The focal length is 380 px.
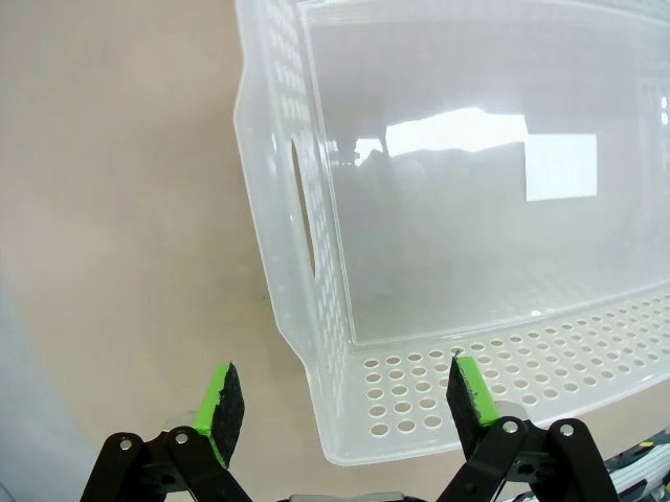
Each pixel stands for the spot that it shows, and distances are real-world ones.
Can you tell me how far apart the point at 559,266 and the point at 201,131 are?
0.210m

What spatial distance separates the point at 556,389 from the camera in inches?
6.08

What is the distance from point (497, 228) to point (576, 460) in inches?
5.39

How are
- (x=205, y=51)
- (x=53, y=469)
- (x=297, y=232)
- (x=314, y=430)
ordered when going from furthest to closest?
(x=53, y=469) → (x=314, y=430) → (x=205, y=51) → (x=297, y=232)

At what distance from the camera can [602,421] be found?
240 mm

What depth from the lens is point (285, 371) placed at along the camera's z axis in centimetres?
21.9

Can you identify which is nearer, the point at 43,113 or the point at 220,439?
the point at 220,439

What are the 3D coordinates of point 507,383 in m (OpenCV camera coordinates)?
(0.085, 0.062, 0.166)

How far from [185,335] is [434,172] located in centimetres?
16.8

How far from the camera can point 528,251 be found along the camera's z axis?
0.192m

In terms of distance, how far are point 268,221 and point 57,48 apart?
0.610 feet

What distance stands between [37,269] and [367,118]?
231 millimetres

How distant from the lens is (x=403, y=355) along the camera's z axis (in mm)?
197

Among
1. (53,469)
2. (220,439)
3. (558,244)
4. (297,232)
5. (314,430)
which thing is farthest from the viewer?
(53,469)

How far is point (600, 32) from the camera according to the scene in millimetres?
149

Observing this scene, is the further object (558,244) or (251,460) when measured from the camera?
(251,460)

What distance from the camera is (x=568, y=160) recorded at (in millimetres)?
175

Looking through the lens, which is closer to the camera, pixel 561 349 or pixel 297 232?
pixel 297 232

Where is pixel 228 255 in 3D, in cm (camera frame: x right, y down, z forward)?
(-5.6, 0.0, 19.5)

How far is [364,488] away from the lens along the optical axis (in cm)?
25.5

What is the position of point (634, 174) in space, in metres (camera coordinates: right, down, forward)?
(0.183, -0.050, 0.175)

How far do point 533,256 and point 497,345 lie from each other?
0.054m

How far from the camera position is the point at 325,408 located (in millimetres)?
137
